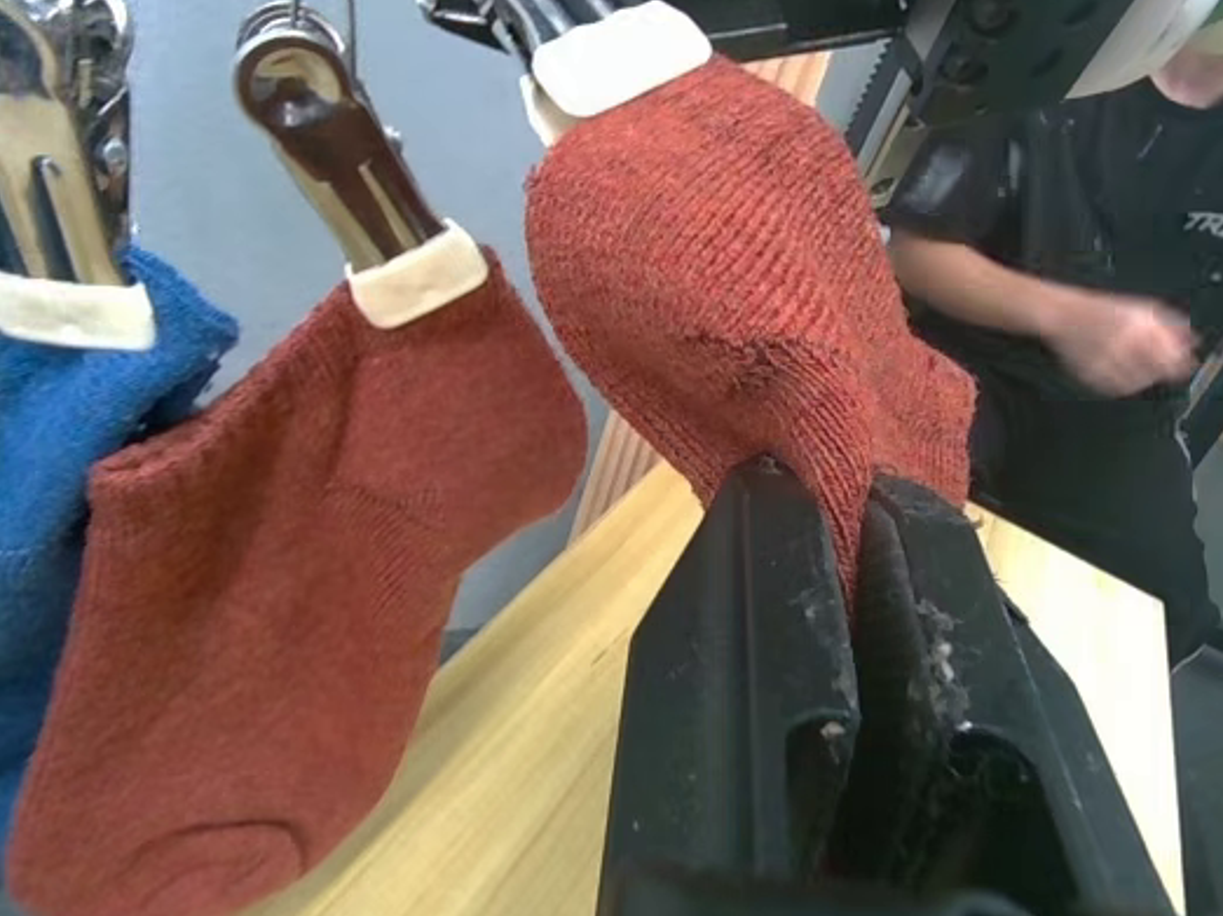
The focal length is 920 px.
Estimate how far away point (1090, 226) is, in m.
0.87
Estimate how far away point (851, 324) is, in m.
0.10
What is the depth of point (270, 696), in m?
0.20
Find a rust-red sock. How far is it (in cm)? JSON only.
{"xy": [711, 268], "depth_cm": 8.8}
